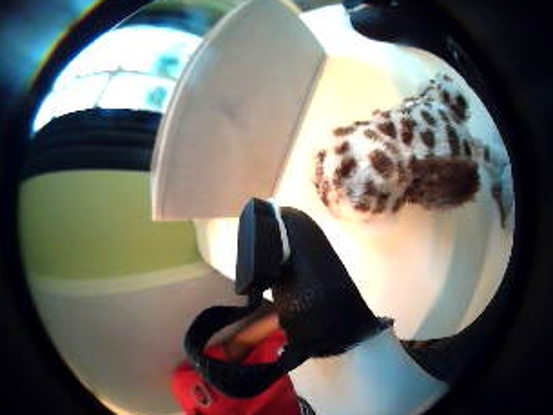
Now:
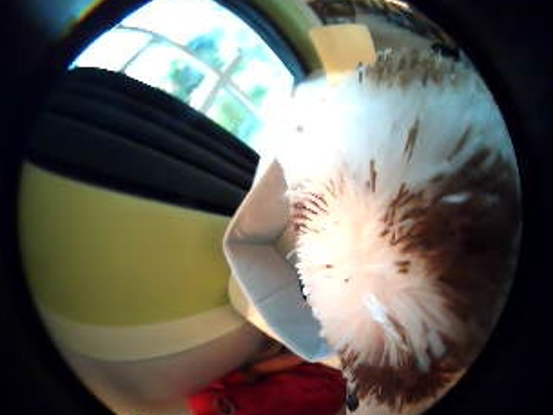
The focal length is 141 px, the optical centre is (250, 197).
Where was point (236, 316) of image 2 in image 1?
[208, 268]
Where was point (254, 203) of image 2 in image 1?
[169, 135]
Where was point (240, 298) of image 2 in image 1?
[207, 247]
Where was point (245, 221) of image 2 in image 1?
[168, 153]
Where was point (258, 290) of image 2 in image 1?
[166, 196]
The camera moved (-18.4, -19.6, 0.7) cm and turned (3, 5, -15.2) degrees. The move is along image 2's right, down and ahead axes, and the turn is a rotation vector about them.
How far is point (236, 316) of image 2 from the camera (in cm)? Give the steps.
Same point in image 1: (208, 268)
Lens distortion: too large to triangulate
Depth by eye ≈ 37.8 cm
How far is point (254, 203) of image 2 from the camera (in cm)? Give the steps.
Same point in image 1: (169, 135)
Lens distortion: too large to triangulate
Depth by eye ≈ 27.5 cm
